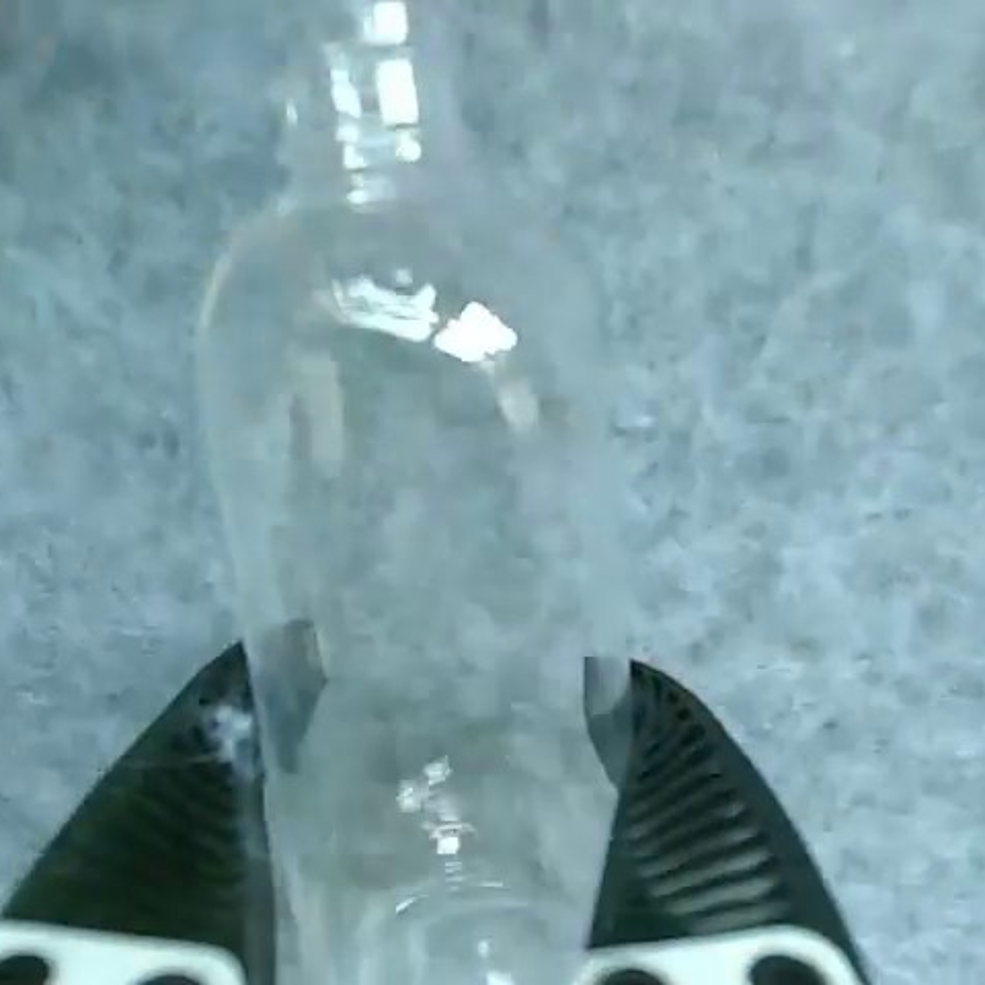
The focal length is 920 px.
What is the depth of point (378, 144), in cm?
11.4
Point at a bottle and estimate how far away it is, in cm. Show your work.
Position in the image: (409, 446)
Edges: (223, 522), (613, 463)
Apparent size = √((613 − 223)² + (522 − 463)²) = 394 px
Physical size ≈ 5.4 cm
Distance = focal length × physical size ÷ apparent size = 920 × 5.4 ÷ 394 = 12.6 cm
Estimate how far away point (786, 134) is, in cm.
11.6
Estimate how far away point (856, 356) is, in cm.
12.4
